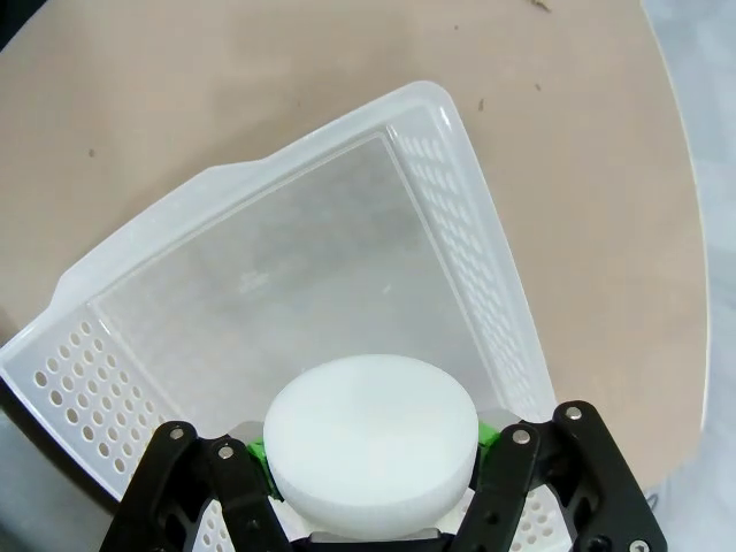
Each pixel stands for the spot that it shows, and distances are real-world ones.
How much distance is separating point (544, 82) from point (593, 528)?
0.197 m

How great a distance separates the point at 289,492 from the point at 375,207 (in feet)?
0.461

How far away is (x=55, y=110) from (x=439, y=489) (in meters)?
0.235

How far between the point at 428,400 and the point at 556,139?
16.0cm

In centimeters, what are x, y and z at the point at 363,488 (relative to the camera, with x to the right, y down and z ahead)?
(-0.1, 4.8, 9.0)

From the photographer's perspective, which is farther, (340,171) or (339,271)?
(339,271)

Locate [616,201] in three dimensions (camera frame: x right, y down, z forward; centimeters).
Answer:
(14.6, -4.9, 21.3)

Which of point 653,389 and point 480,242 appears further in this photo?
point 653,389

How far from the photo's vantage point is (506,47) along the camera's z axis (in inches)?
6.86

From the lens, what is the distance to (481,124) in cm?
19.0

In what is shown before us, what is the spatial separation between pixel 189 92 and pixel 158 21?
4.2cm

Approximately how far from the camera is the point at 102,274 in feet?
0.406

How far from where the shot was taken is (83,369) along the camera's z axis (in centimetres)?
17.7

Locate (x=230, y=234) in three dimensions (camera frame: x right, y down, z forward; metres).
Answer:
(-0.068, -0.025, 0.197)

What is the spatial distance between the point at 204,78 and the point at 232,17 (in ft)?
0.104

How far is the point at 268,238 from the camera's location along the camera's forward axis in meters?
0.200

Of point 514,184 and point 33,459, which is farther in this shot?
point 33,459

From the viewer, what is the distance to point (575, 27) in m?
0.170

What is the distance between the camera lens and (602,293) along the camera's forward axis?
236mm

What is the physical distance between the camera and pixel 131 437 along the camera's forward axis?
188 millimetres

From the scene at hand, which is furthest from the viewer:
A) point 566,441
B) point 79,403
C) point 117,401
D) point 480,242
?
point 117,401

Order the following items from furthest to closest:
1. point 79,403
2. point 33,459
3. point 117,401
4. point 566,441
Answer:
point 33,459
point 117,401
point 79,403
point 566,441

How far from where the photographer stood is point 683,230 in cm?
22.6
